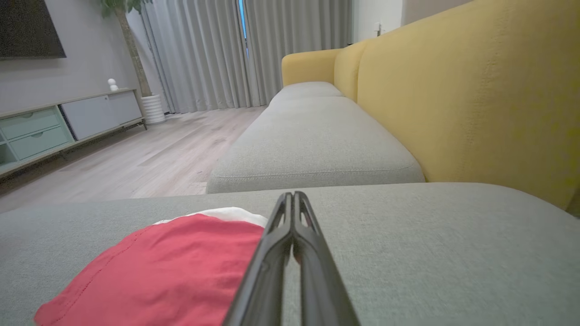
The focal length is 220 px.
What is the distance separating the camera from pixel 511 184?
45.7 cm

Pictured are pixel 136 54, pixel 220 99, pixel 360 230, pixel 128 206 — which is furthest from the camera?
pixel 220 99

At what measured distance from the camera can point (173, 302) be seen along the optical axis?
0.175 meters

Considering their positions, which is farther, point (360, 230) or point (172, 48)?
point (172, 48)

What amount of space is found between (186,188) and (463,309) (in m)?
1.296

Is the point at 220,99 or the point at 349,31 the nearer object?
the point at 349,31

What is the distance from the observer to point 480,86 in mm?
402

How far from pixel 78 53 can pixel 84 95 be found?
0.434m

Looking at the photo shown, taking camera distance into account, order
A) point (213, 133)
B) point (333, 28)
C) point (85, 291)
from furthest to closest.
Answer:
point (333, 28)
point (213, 133)
point (85, 291)

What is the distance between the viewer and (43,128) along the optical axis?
63.91 inches

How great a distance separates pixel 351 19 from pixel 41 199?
3670mm

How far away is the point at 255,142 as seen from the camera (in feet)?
2.230

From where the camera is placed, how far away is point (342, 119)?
832mm

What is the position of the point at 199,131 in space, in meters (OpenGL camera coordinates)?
(-0.992, 0.551, -2.439)

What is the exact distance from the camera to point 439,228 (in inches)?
10.57

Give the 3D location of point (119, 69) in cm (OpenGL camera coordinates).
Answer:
(-213.3, 140.5, -271.3)

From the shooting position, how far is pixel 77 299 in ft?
0.596

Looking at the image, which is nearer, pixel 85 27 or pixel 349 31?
pixel 85 27

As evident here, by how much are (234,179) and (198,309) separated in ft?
1.358

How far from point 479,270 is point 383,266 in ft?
0.297

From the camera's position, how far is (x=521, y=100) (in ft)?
1.251

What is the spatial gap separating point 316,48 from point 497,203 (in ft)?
11.159

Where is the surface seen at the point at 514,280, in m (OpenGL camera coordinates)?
(0.209, -0.092, -0.198)
